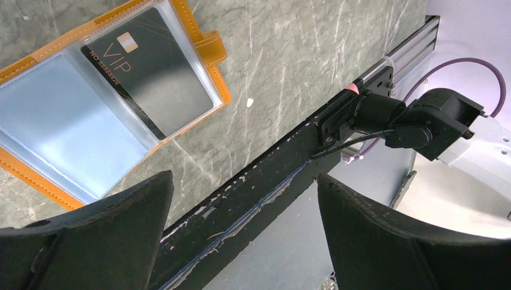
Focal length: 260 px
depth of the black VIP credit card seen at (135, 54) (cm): 17
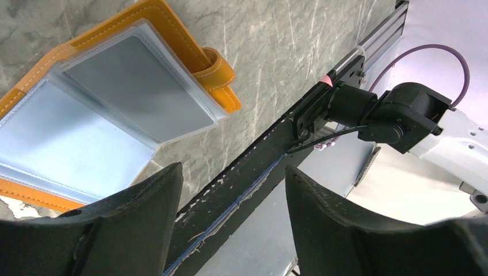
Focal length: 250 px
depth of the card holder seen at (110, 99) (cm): 16
